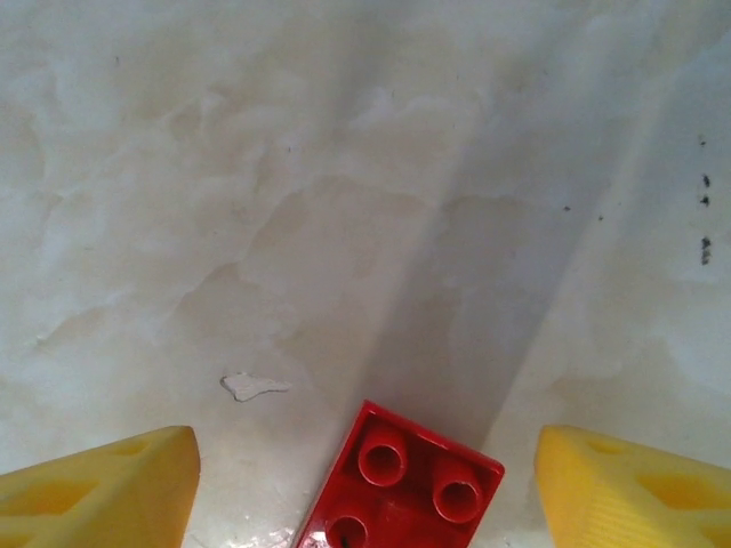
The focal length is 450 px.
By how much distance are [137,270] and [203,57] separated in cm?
5.5

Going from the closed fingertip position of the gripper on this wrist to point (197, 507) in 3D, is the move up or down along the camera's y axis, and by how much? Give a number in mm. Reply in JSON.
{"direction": "down", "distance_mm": 23}

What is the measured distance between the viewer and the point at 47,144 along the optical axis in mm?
113

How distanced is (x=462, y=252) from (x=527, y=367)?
3.1 centimetres

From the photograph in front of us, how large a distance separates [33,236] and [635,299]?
14.9 centimetres

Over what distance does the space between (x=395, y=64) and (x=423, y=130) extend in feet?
0.056

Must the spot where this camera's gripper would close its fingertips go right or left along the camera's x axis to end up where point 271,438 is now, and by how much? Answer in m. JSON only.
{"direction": "left", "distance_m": 0.024}

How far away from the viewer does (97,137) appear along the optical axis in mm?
112

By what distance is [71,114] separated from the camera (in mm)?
112

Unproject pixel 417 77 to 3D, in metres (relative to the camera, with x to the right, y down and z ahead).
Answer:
(0.012, -0.048, 0.106)

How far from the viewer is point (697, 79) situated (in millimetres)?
102

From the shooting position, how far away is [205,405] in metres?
0.112

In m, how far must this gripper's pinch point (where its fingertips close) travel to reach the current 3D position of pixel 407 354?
0.025

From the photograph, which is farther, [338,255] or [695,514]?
[338,255]

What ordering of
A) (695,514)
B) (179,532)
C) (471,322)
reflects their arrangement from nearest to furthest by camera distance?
(695,514)
(179,532)
(471,322)

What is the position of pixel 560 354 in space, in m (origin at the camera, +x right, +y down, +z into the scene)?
(0.046, 0.018, 0.106)

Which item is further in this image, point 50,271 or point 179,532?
point 50,271

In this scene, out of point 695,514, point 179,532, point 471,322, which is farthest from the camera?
point 471,322

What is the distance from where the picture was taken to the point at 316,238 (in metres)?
0.109

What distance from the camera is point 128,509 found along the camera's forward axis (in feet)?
0.221

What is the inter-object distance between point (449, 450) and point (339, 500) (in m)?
0.024

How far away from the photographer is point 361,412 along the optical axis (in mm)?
92

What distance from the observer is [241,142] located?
10.9 centimetres

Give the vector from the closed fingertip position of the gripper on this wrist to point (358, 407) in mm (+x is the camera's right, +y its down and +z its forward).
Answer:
(-3, -4, 16)

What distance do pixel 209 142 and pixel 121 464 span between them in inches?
2.91

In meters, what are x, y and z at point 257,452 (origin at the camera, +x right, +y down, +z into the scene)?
(-0.027, 0.043, 0.112)
